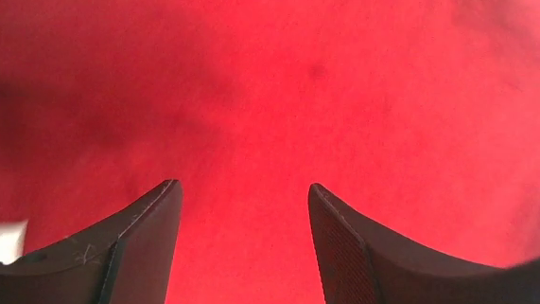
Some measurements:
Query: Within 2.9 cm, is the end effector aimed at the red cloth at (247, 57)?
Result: Yes
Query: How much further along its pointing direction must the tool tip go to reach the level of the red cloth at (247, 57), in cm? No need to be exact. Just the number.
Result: 7
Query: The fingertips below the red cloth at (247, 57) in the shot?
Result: Yes
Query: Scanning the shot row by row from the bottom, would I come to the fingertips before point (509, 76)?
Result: Yes
